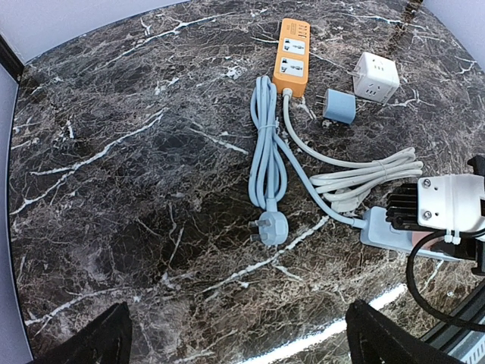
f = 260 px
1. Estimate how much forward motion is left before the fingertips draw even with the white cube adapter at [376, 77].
290 mm
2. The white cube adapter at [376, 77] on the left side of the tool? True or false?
false
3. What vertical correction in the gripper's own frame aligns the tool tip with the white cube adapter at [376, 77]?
97 mm up
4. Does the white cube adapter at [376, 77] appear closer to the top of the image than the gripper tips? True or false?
true
